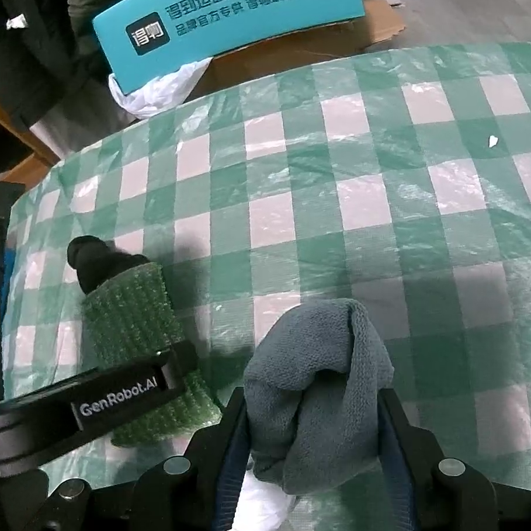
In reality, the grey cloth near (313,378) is 4 cm wide.
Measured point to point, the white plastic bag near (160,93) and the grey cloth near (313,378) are 47 cm apart.
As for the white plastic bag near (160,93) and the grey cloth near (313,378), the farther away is the white plastic bag.
